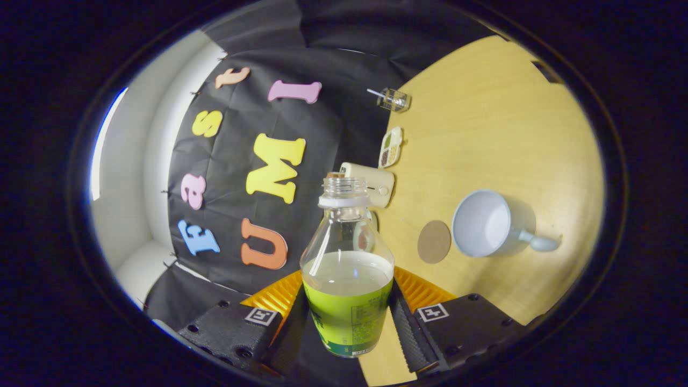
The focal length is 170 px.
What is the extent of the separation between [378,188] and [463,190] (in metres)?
0.283

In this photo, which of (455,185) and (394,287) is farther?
(455,185)

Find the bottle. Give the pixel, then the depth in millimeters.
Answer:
[347,279], 88 millimeters

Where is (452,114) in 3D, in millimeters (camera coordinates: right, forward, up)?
(271, 343, 249)

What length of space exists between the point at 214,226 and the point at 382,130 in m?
1.165

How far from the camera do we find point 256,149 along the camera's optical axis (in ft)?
2.523

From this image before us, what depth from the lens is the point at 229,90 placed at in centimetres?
66.2

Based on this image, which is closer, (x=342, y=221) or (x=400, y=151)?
(x=342, y=221)

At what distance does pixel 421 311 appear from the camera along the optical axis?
6.2cm

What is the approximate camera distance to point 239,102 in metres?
0.696

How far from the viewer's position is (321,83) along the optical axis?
0.706 meters

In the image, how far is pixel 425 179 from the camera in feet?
1.396

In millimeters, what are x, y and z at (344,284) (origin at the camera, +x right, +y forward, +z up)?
(-2, 87, -57)

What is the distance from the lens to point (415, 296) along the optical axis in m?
0.084

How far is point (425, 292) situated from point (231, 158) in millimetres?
1020

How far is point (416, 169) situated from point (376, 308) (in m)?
0.466

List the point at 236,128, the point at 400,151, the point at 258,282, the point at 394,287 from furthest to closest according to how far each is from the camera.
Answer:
the point at 258,282
the point at 236,128
the point at 400,151
the point at 394,287

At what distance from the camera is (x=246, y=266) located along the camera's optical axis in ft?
2.824
